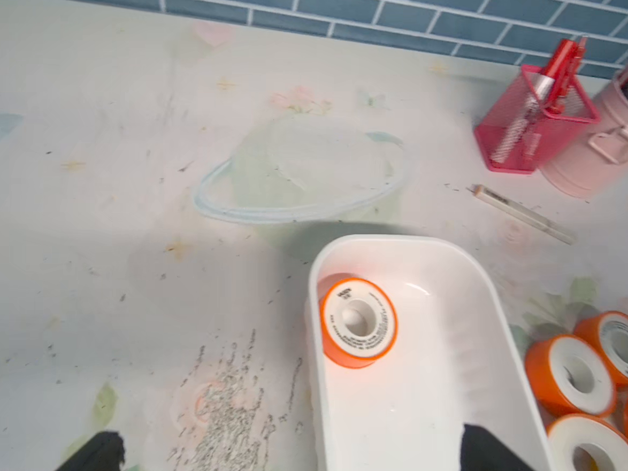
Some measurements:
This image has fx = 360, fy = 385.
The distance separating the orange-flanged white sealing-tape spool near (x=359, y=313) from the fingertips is 10 inches.
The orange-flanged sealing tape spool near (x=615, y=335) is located 18 inches from the end effector's fingertips.
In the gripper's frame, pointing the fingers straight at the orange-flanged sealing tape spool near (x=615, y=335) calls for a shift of 13 inches to the right and 7 inches down.
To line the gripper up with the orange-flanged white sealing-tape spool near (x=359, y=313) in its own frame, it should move 3 inches to the right and 5 inches down.
